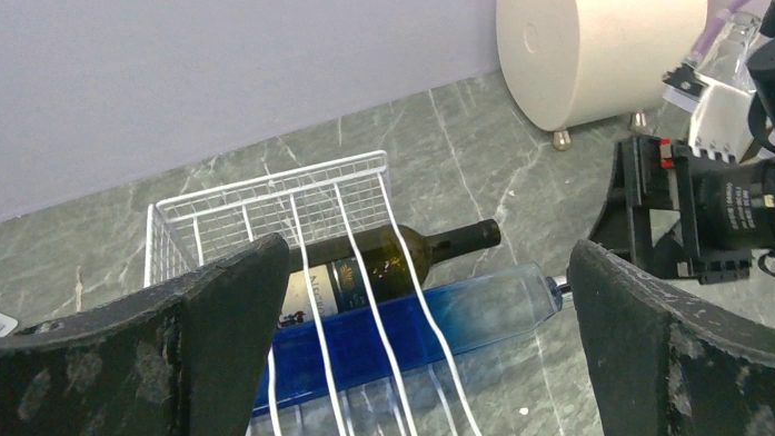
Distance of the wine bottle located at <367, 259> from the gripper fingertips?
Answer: 300 mm
